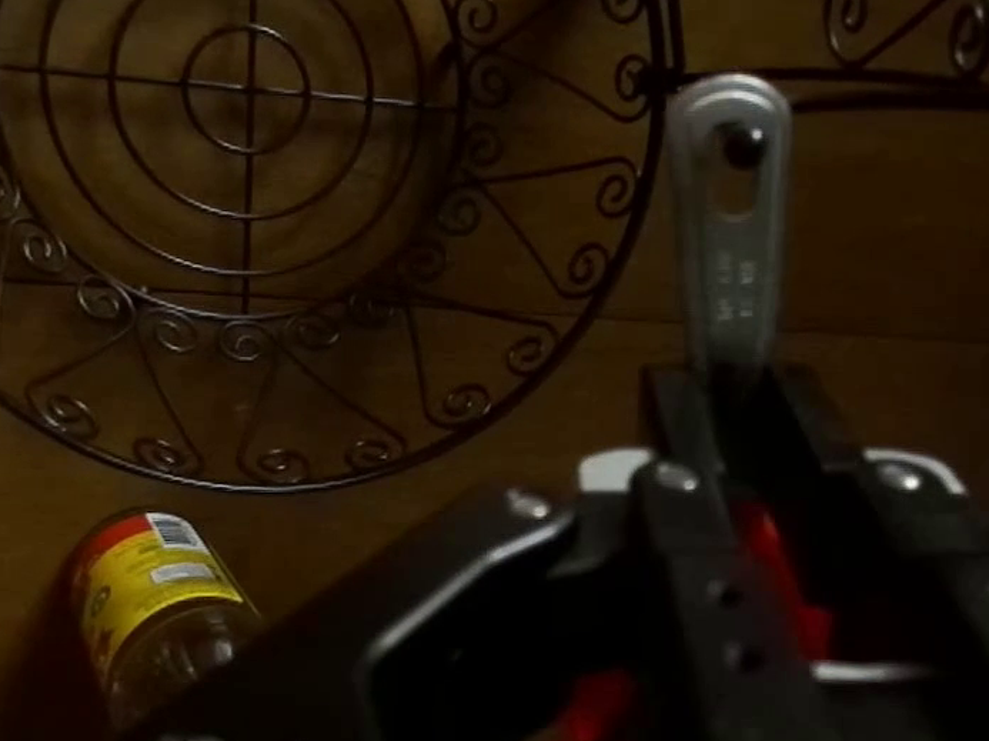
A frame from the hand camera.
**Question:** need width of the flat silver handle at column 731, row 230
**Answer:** 1.6 cm

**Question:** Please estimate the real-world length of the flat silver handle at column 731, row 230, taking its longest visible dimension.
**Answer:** Approximately 4.4 cm.

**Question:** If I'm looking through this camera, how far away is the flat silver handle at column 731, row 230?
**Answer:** 15.4 cm.

